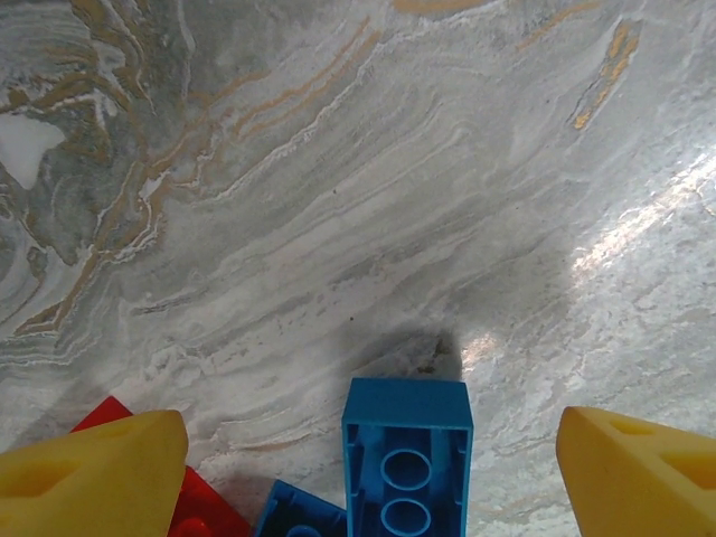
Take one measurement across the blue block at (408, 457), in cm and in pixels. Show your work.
True size: about 3.1 cm
Edge pixels: (345, 457), (470, 457)
Size in pixels = 470 - 345 = 125 px
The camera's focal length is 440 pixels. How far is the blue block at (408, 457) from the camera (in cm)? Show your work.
Depth = focal length * true size / size in pixels = 440 * 3.1 / 125 = 10.9 cm
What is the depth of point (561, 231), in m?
0.109
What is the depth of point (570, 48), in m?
0.097
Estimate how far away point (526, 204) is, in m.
0.108
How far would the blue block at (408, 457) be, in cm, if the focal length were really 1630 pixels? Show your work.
Depth = focal length * true size / size in pixels = 1630 * 3.1 / 125 = 40.4 cm
